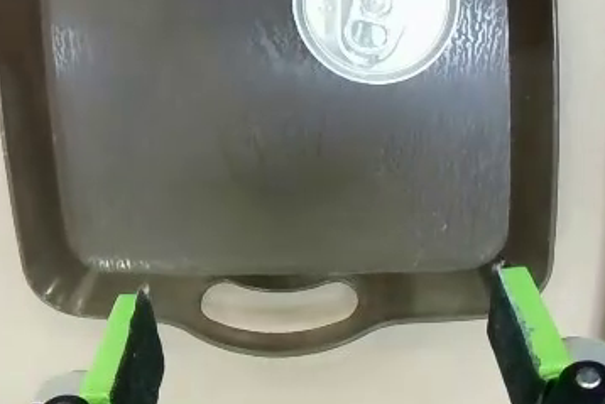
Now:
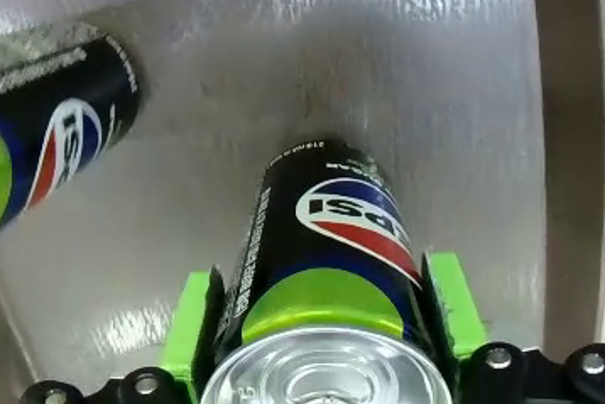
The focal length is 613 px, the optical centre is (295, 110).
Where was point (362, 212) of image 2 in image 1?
out of view
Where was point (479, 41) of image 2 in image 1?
out of view
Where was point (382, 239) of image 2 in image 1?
out of view
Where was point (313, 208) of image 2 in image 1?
out of view
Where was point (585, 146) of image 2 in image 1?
out of view
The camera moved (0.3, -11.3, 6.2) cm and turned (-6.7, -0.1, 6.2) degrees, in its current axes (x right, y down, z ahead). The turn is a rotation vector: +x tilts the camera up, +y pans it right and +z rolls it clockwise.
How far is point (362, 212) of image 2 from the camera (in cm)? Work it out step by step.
Same point in image 1: out of view, so can't triangulate
Depth ≈ 15.8 cm
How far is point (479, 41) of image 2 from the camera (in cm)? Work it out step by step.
Same point in image 1: out of view, so can't triangulate
Depth ≈ 21.3 cm
